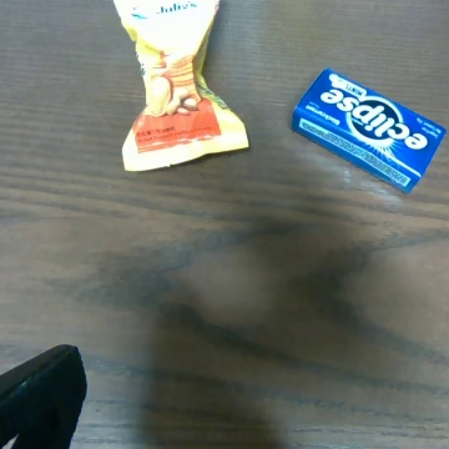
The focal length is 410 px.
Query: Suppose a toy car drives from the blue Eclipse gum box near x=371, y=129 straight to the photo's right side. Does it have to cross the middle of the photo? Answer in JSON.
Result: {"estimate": "no"}
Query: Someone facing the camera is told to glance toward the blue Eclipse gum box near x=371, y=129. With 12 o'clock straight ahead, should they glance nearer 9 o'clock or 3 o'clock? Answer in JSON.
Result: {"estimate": "9 o'clock"}
